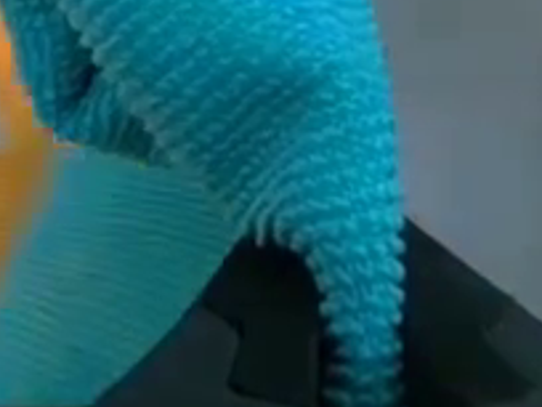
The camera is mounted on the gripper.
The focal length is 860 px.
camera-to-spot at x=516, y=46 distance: 146 centimeters.
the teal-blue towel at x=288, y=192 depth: 9 centimeters.
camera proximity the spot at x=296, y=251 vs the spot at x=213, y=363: The spot at x=213, y=363.
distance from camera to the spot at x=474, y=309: 8 centimeters.
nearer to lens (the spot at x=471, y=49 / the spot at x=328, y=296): The spot at x=328, y=296.
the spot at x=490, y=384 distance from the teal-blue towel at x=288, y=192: 3 centimeters.
